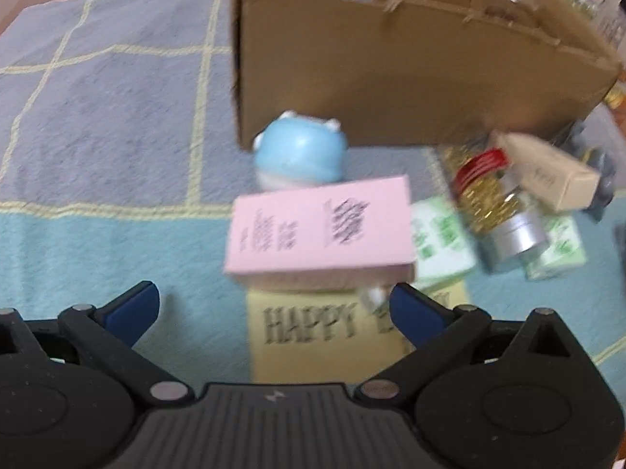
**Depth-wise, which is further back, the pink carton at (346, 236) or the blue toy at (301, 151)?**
Probably the blue toy.

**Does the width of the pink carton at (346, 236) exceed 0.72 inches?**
yes

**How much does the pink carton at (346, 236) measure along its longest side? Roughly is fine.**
It's 3 inches long.

